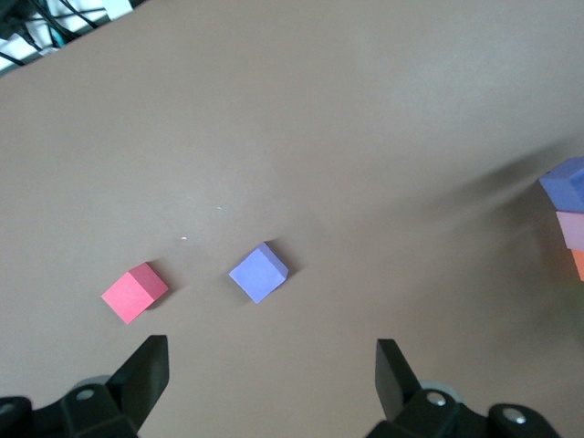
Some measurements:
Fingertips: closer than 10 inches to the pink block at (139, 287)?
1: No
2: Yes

1: No

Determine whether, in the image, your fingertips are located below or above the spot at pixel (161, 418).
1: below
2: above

2: above

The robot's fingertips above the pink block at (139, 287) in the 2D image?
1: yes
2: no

2: no

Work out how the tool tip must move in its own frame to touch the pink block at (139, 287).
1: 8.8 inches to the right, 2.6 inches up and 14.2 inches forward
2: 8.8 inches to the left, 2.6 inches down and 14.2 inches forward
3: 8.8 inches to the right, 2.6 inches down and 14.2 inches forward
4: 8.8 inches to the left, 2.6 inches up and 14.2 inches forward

2: 8.8 inches to the left, 2.6 inches down and 14.2 inches forward

